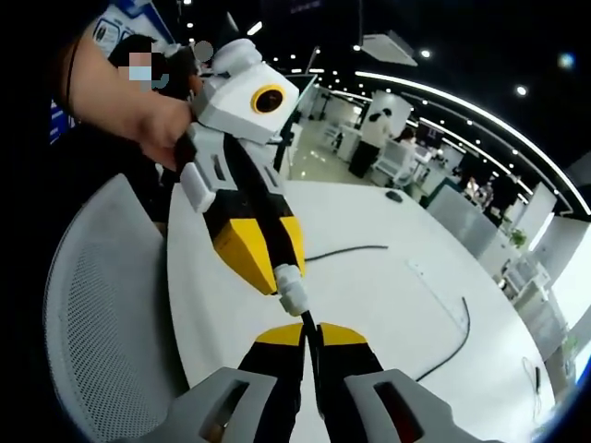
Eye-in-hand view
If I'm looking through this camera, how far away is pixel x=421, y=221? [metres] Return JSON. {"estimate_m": 0.83}
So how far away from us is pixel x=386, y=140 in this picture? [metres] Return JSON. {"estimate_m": 2.80}
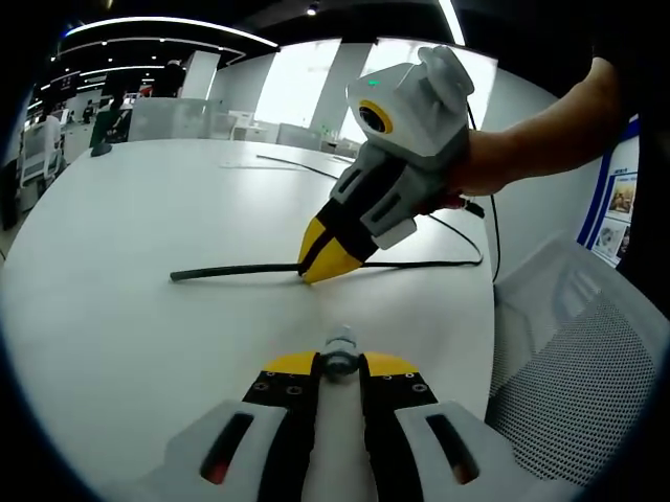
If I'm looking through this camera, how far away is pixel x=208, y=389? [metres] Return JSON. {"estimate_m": 0.09}
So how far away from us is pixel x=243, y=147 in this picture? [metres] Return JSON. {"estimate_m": 0.78}
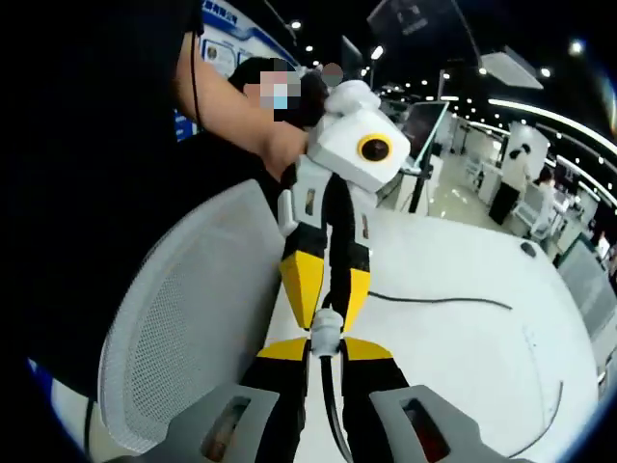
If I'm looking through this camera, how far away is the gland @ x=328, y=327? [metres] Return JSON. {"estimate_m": 0.11}
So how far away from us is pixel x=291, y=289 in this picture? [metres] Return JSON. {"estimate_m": 0.13}
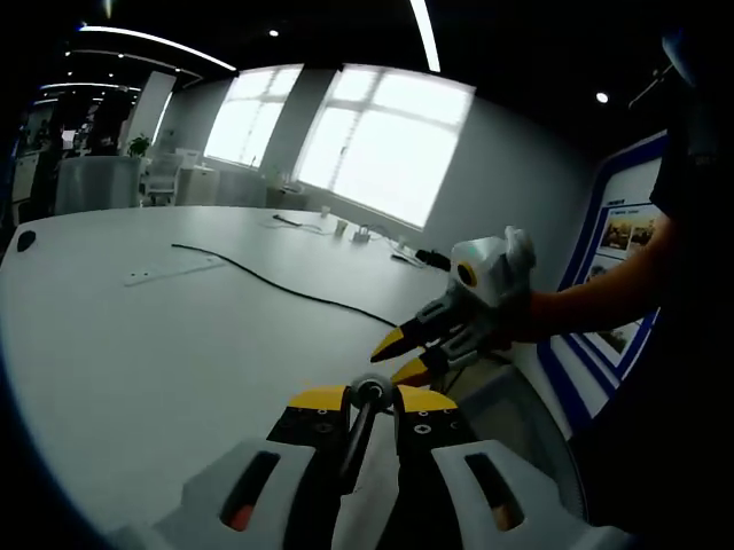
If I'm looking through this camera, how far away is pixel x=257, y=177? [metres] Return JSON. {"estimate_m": 1.90}
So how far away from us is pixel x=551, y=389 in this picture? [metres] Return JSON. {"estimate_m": 1.35}
